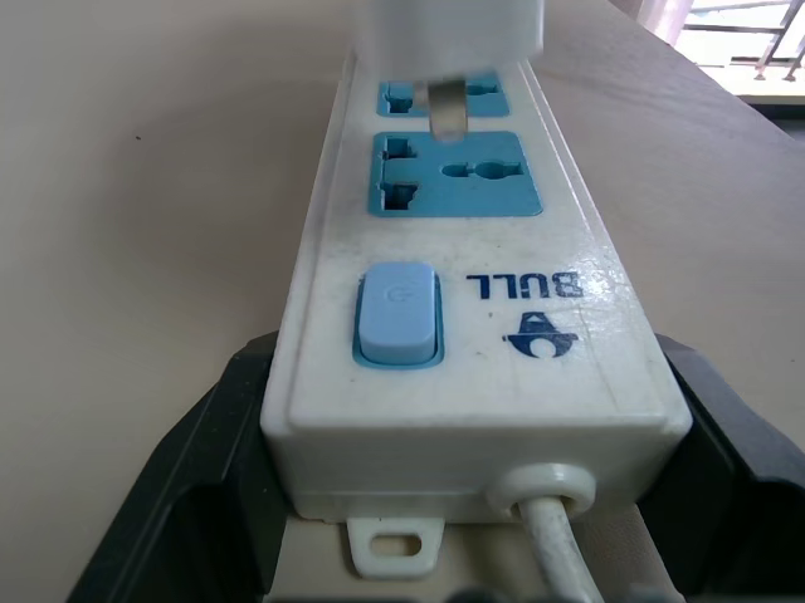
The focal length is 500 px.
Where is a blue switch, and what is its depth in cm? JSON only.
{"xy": [399, 313], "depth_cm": 7.5}
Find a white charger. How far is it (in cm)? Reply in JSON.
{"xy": [447, 30], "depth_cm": 6.3}
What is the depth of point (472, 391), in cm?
6.9
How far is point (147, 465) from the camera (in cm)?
6.3
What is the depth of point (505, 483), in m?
0.073
